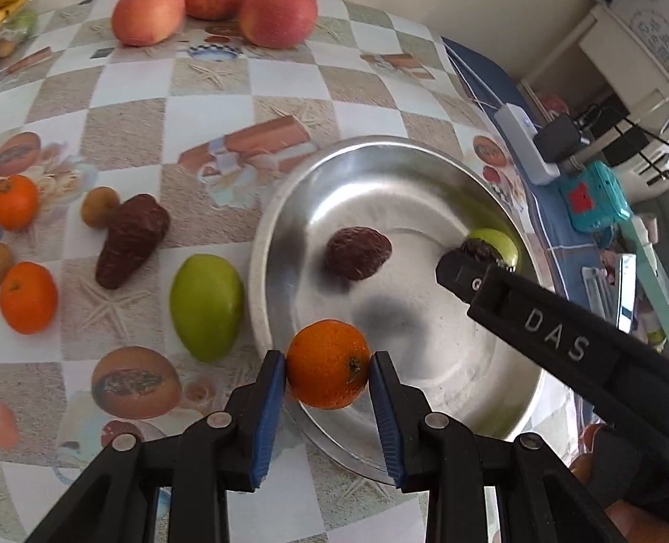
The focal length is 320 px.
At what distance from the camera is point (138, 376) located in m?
0.14

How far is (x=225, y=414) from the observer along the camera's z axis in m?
0.07

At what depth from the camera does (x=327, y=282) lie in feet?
0.65

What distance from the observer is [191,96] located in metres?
0.20

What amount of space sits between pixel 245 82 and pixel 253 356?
20.9 centimetres

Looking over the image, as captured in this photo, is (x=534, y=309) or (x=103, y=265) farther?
(x=103, y=265)

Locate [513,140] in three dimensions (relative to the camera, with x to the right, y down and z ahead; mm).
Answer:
(238, -173, 353)

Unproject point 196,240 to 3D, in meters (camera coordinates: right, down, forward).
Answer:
(-0.082, -0.019, 0.178)

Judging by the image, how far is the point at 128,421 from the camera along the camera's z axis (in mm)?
131

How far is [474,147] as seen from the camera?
0.963 ft

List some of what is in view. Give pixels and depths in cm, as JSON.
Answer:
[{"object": "dark date", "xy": [129, 238], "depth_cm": 13.9}, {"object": "green fruit", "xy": [206, 307], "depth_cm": 13.9}, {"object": "steel bowl", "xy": [266, 242], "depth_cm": 15.8}]

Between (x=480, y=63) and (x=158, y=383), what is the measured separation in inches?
24.34

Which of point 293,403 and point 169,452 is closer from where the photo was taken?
point 169,452

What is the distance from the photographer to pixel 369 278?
8.29 inches

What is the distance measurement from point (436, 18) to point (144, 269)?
1.767 ft

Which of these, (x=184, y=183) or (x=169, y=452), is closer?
(x=169, y=452)

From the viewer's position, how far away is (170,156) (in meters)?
0.18

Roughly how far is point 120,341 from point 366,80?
0.30m
